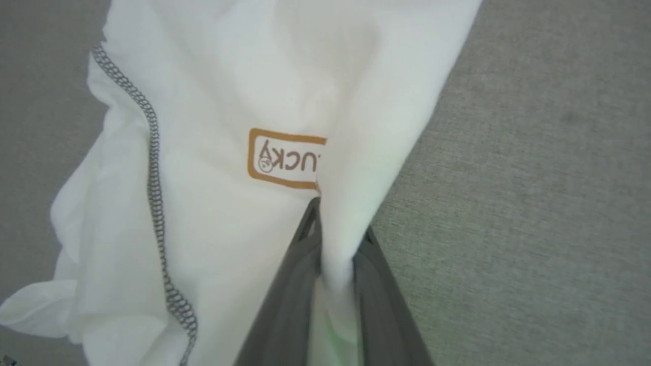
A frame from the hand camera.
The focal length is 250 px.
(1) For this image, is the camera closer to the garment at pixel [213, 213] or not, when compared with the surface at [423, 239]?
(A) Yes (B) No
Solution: (B)
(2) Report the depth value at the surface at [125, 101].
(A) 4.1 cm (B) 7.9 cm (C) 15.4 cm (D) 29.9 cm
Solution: (C)
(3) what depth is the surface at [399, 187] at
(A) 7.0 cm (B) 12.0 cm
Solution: (B)
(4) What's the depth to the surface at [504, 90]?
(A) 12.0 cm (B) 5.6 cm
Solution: (A)
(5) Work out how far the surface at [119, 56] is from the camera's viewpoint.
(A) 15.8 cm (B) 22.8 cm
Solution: (A)
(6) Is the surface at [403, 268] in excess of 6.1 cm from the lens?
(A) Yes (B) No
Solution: (A)
